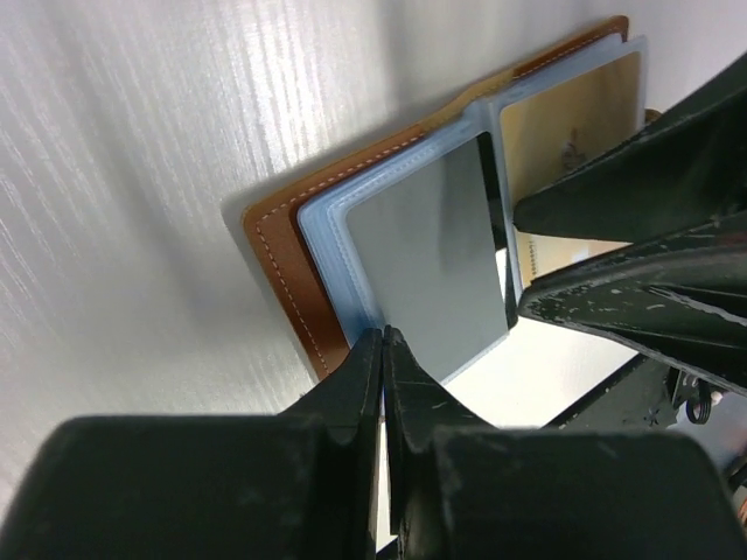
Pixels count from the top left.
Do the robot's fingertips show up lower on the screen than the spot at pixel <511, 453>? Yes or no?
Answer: No.
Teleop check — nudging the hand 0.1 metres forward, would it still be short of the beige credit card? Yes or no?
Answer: No.
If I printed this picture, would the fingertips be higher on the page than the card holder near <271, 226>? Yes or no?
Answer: No.
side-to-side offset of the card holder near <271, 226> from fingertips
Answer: Left 0.029 metres.
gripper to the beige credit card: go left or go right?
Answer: Right.
